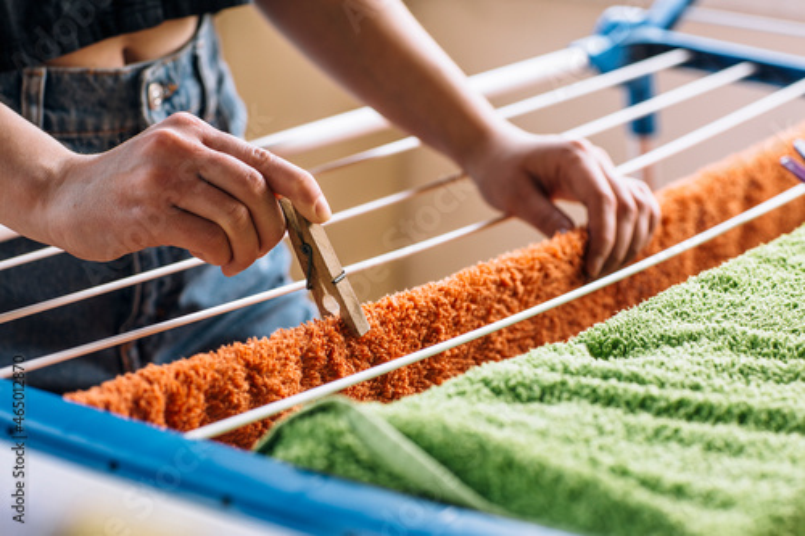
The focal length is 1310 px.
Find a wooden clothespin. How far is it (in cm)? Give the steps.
Position in the image: (324, 271)
Opposite edges: (282, 198), (359, 335)
Span in the image = √((359 − 282)² + (335 − 198)²) = 157 px
Actual span ≈ 6.8 cm
Distance from the camera = focal length × actual span ÷ span in the image = 1310 × 6.8 ÷ 157 = 56.7 cm
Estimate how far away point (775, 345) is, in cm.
54.4
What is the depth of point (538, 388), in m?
0.502
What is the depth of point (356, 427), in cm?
44.4
